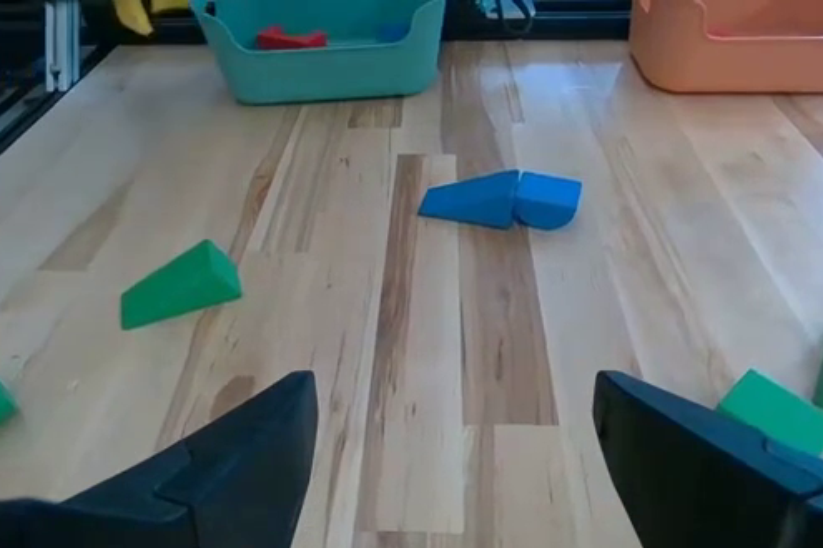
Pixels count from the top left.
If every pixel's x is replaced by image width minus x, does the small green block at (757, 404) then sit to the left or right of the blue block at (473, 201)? left
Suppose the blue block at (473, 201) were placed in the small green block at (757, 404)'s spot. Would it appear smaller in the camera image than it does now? no
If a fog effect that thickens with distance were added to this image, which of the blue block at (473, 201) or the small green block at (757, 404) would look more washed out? the blue block
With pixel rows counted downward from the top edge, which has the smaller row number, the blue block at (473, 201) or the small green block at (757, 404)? the blue block
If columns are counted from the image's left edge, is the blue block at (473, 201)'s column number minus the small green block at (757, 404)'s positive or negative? negative
